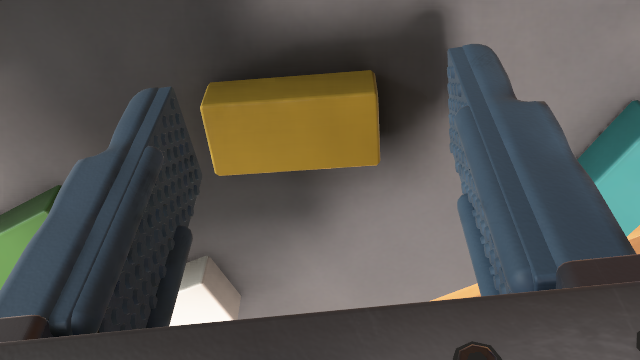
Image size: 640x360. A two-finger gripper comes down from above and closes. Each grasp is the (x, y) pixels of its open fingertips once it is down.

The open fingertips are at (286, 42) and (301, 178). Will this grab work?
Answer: Yes

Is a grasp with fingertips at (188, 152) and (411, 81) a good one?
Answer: Yes

